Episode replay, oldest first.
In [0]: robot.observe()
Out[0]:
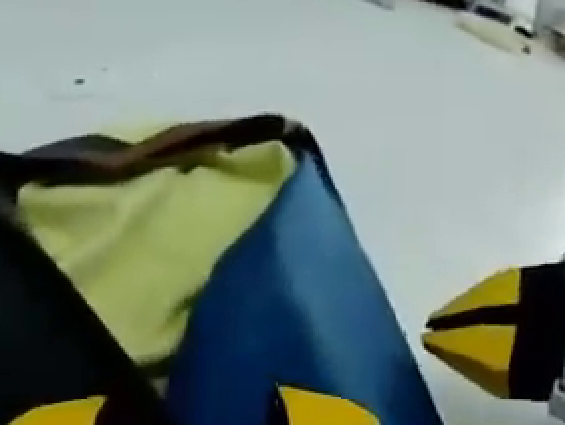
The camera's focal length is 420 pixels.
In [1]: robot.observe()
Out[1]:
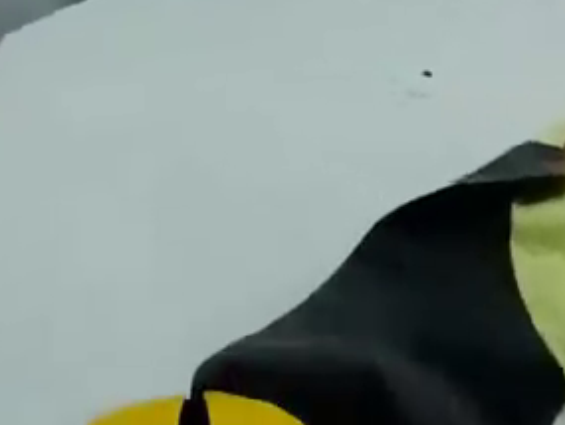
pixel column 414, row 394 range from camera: 15.3cm
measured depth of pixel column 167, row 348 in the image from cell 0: 16.1cm
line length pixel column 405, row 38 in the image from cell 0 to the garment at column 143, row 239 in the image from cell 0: 67.7cm
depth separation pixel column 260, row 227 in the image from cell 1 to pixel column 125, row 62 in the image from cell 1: 18.4cm
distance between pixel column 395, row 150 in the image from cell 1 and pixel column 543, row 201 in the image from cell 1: 10.7cm
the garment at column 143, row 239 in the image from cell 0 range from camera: 20.9cm
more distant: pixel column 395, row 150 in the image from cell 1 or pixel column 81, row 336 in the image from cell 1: pixel column 395, row 150 in the image from cell 1
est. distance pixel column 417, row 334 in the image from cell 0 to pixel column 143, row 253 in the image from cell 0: 15.1cm
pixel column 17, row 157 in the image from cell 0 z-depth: 20.5cm
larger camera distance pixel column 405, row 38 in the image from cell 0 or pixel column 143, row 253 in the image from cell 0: pixel column 405, row 38 in the image from cell 0
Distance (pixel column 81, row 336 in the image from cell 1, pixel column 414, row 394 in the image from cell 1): 17.1cm
